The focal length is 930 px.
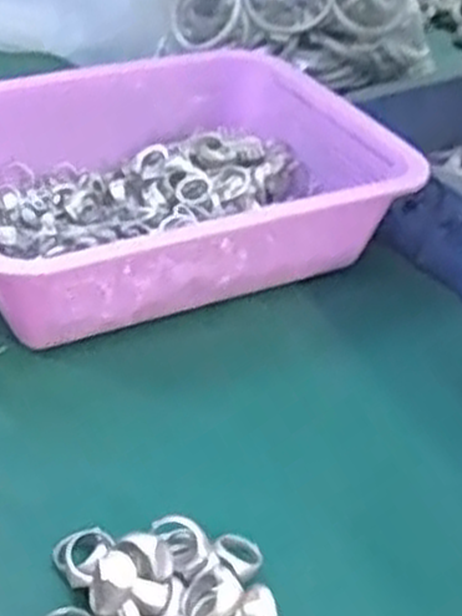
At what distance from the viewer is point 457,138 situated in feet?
2.550

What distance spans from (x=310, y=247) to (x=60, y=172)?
19.6cm

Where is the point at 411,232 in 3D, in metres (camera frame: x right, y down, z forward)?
(0.122, -0.050, 0.659)

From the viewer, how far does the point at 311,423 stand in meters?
0.530

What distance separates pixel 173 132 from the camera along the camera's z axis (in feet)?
2.378

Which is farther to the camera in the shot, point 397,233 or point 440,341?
point 397,233

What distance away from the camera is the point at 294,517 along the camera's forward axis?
0.478m

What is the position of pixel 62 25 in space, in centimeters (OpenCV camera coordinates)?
(-16.3, -27.0, 92.2)

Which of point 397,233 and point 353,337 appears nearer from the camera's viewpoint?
point 353,337

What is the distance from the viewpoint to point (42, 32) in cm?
90.6

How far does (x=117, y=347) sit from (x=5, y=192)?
0.532 feet

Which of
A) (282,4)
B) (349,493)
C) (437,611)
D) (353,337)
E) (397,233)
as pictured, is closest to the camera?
(437,611)

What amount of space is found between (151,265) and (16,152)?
0.163 metres

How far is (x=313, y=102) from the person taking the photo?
69.0 cm

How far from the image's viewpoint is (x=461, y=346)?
605mm

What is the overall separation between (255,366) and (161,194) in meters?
0.140

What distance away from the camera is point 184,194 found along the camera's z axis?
2.009 ft

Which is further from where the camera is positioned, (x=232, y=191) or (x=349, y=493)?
(x=232, y=191)

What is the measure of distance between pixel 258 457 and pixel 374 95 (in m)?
0.336

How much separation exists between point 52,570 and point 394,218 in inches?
14.30

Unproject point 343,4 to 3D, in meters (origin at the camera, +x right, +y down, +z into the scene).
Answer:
(0.086, -0.236, 0.773)

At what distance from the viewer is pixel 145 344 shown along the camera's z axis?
557 mm

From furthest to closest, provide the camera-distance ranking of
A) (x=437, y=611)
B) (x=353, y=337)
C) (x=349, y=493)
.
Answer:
(x=353, y=337) → (x=349, y=493) → (x=437, y=611)
